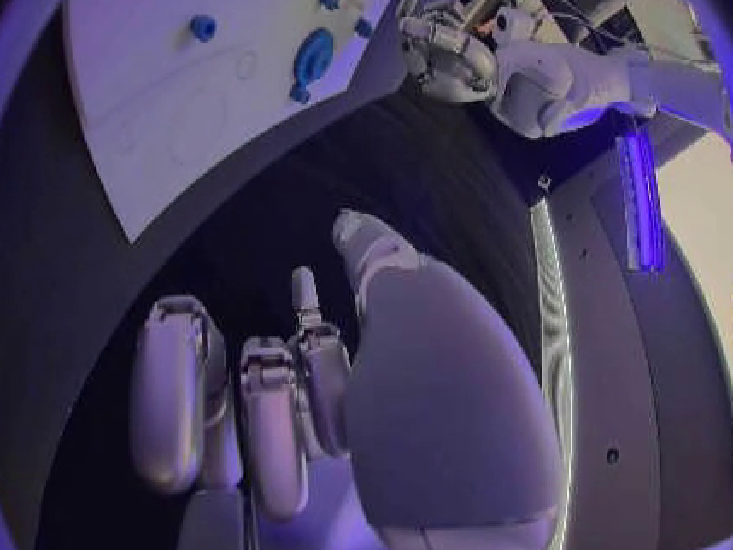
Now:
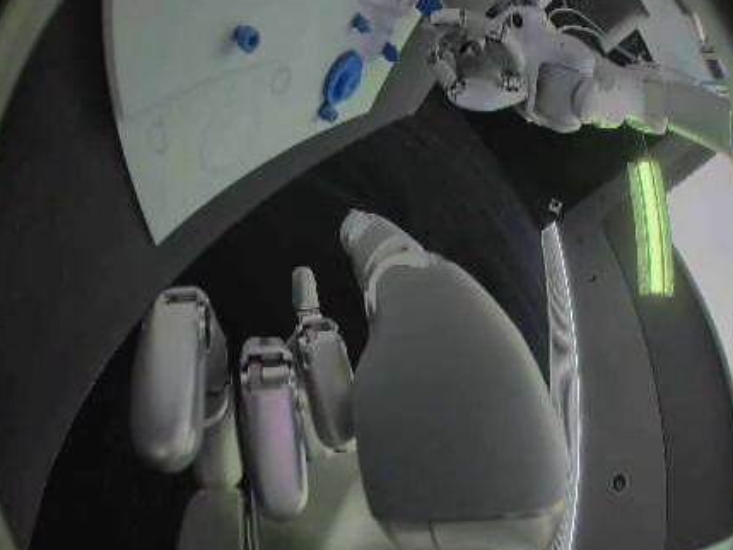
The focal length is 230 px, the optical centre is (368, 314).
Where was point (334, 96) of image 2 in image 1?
[305, 77]
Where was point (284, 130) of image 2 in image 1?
[255, 115]
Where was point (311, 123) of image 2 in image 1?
[284, 106]
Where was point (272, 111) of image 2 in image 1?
[240, 97]
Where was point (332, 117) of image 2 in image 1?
[304, 98]
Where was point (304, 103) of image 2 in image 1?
[275, 85]
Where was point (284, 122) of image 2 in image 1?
[254, 106]
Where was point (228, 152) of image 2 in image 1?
[197, 143]
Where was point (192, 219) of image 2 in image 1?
[166, 213]
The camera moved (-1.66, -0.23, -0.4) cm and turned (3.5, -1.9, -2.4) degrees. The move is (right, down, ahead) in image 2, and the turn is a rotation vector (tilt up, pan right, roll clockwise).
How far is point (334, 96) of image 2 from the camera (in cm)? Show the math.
Match in image 1: (305, 77)
Lens distortion: too large to triangulate
Depth by eye ~ 23.7 cm
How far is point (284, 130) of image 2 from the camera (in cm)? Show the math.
Match in image 1: (255, 115)
Lens distortion: too large to triangulate
Depth by eye ~ 23.0 cm
